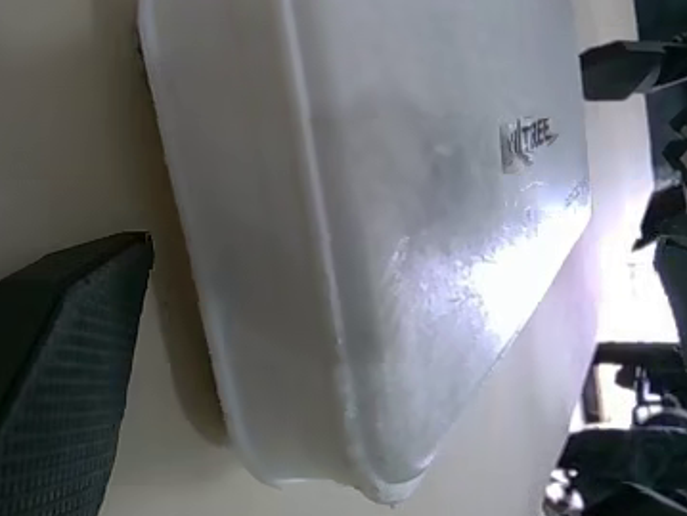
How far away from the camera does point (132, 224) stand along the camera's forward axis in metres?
0.105

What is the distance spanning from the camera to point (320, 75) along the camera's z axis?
0.088 m

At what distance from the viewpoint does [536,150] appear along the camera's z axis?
7.01 inches

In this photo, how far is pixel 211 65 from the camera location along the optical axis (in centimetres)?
9.2

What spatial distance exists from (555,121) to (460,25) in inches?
3.24

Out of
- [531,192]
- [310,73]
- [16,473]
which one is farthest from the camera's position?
[531,192]

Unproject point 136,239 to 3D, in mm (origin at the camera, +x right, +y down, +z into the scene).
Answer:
(-24, -2, 87)

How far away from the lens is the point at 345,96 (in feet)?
0.300

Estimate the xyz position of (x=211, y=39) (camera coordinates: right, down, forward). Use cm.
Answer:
(-1.6, -2.7, 9.1)

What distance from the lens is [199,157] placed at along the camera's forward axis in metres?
0.097

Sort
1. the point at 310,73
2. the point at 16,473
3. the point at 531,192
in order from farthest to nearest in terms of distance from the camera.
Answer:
1. the point at 531,192
2. the point at 310,73
3. the point at 16,473

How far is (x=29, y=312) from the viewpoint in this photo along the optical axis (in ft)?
0.230

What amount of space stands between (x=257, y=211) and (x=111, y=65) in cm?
2.9

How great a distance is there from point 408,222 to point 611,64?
24.1 cm

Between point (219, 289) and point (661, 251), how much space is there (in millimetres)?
59

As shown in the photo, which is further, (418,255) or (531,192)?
(531,192)

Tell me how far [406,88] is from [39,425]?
6.7 cm

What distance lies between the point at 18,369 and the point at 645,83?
310 millimetres

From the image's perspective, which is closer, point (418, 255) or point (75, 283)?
point (75, 283)

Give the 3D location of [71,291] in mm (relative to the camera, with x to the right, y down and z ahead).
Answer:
(-26, 3, 73)

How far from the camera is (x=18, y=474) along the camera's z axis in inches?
2.49

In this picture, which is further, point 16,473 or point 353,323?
point 353,323

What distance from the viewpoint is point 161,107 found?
9.7 cm
